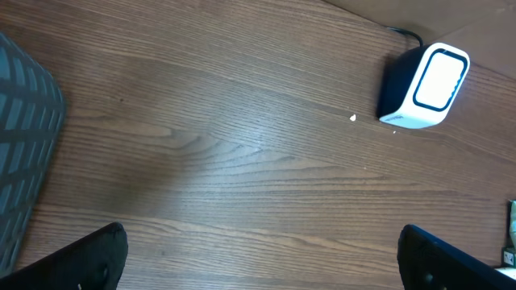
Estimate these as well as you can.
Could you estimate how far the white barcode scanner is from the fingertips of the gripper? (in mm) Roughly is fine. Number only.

404

